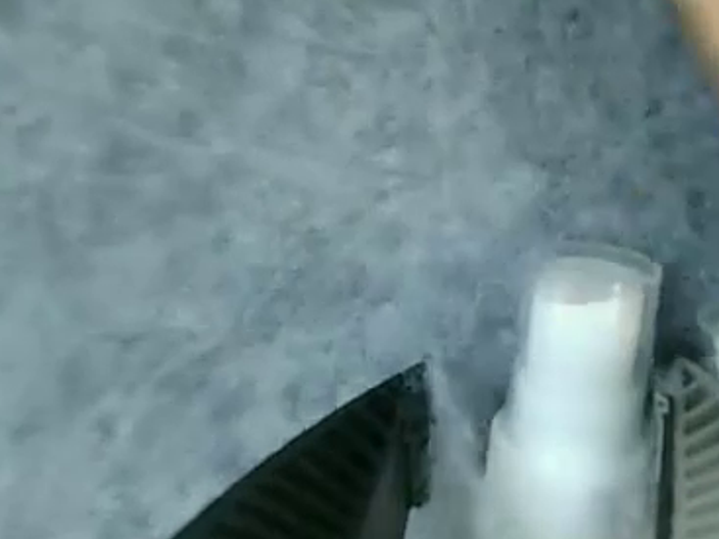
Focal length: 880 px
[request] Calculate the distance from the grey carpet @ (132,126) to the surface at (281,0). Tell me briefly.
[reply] About 27 mm.
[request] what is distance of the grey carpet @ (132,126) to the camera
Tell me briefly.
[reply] Roughly 126 mm from the viewpoint.
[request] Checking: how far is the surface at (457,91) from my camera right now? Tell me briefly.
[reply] Somewhere near 115 mm.
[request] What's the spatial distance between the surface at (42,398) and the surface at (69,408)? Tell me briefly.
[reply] Best guess: 4 mm.
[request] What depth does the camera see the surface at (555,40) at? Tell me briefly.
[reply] 110 mm, roughly.
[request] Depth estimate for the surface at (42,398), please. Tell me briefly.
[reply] Approximately 144 mm.
